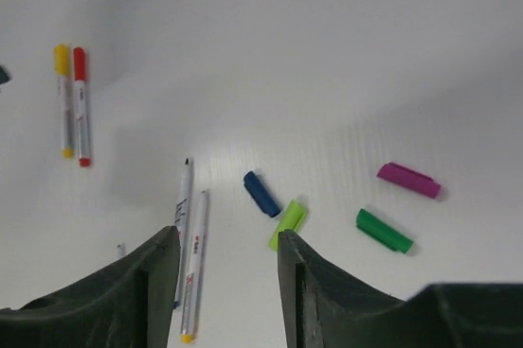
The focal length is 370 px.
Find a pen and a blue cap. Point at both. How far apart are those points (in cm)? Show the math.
Pen: at (199, 234), depth ~ 32.3 cm
Blue cap: at (258, 191), depth ~ 30.3 cm
Offset across the image ~ 6.2 cm
Depth offset = 32.3 - 30.3 = 2.0 cm
Straight-line distance = sqrt(offset across the image**2 + depth offset**2) = sqrt(6.2**2 + 2.0**2) = 6.5 cm
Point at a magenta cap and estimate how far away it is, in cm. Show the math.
Pixel: (392, 172)
Opposite edges: (381, 167), (439, 190)
Apparent size = sqrt((439 - 381)**2 + (190 - 167)**2) = 62 px
Actual size ~ 4.1 cm
Depth = focal length * actual size / apparent size = 370 * 4.1 / 62 = 24.5 cm
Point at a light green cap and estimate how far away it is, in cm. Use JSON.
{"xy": [294, 217], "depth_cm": 28.8}
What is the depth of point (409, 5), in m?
0.284
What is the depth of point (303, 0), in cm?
32.2
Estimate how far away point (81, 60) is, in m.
0.421
